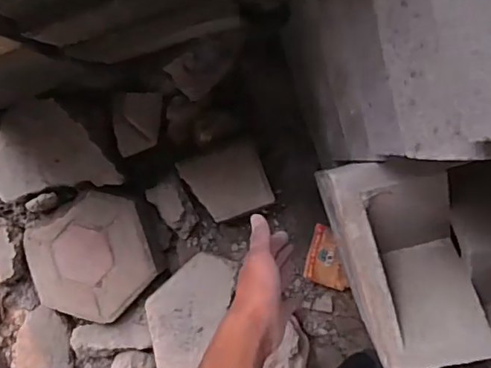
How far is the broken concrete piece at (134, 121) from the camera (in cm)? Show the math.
Endpoints: (129, 92), (129, 157)
Physical span: about 9.7 cm
Apparent span = 157 - 92 = 65 px
Focal length: about 510 px
Depth = focal length * physical span / apparent span = 510 * 9.7 / 65 = 76.1 cm
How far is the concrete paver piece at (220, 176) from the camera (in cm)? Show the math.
Endpoints: (180, 177), (255, 149)
Physical span: about 11.9 cm
Apparent span = sqrt((255 - 180)^2 + (177 - 149)^2) = 80 px
Depth = focal length * physical span / apparent span = 510 * 11.9 / 80 = 75.9 cm
